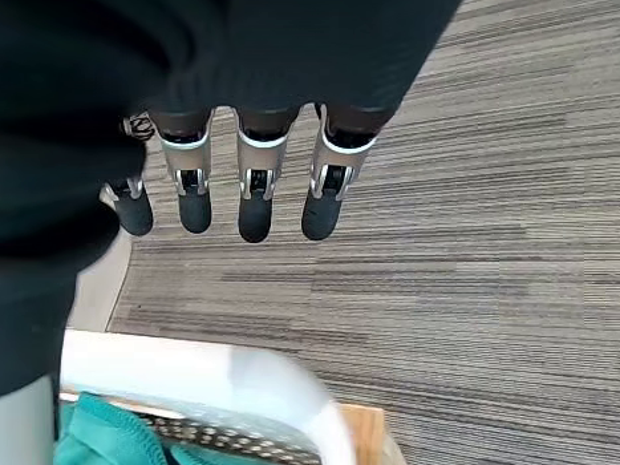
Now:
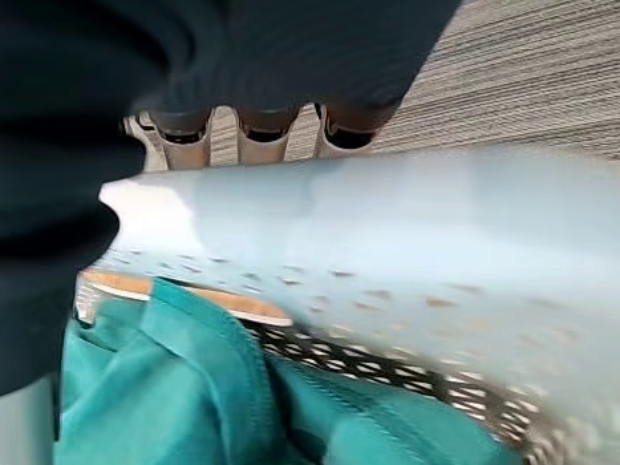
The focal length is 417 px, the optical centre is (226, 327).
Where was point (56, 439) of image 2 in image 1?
on the gripper
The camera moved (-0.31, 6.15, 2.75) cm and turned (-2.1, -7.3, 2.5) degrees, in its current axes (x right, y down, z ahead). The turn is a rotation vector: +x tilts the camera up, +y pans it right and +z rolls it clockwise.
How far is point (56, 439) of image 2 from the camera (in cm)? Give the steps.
In image 1: it moves with the camera, so can't triangulate
Depth by eye ≈ 7.6 cm
